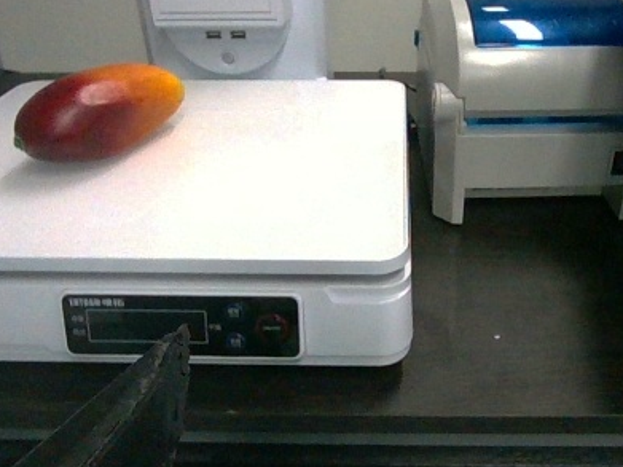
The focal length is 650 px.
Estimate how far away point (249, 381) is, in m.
0.385
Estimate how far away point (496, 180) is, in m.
0.518
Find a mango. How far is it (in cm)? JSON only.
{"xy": [96, 110], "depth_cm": 41.3}
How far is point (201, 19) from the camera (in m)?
0.601
